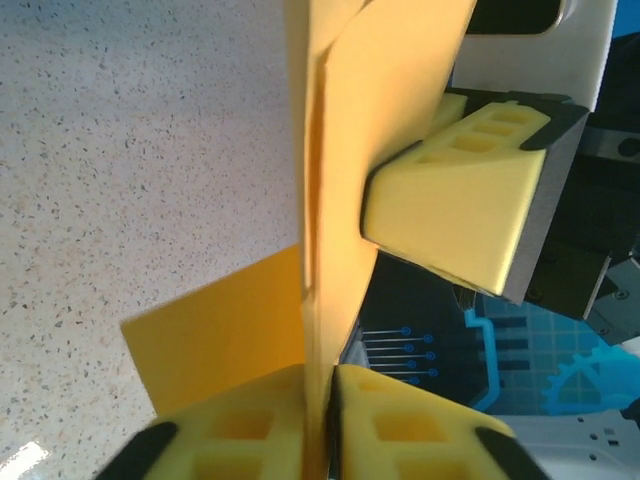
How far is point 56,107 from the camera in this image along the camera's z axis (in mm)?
227

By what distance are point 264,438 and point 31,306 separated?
19.9 cm

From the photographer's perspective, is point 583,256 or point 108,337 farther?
point 108,337

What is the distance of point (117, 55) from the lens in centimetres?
27.4

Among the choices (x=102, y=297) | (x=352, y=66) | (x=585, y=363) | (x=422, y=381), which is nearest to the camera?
(x=352, y=66)

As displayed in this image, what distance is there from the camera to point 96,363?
233 millimetres

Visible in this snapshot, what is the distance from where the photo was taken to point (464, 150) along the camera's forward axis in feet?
0.292

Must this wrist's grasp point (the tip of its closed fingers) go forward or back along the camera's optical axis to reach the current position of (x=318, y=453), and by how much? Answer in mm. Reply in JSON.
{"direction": "back", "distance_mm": 22}

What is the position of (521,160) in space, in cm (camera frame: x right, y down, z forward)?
(4.3, -1.7, 8.2)

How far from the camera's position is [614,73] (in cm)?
17.1

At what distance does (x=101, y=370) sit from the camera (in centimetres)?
23.5

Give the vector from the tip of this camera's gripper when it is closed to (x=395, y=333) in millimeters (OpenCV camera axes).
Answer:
(140, 142, 635)

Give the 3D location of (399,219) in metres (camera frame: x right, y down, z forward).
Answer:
(0.017, -0.004, 0.084)

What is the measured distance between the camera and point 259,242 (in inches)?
17.16

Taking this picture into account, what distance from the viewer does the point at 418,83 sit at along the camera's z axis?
0.279 ft

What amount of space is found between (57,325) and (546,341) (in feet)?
2.130

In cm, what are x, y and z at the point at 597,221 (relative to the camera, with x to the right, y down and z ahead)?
(9.0, -0.6, 12.4)

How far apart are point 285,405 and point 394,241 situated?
0.040 metres

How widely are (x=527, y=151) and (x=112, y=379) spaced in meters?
0.259

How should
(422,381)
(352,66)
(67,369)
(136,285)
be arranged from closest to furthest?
(352,66), (67,369), (136,285), (422,381)

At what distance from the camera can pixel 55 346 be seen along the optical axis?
211 mm

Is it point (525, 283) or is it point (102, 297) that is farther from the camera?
point (102, 297)

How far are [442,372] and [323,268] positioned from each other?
71.3cm

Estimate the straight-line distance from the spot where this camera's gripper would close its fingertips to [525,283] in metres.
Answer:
0.063

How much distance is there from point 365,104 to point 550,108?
0.224 feet

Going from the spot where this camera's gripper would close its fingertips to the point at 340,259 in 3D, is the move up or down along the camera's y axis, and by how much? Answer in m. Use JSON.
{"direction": "up", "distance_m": 0.030}
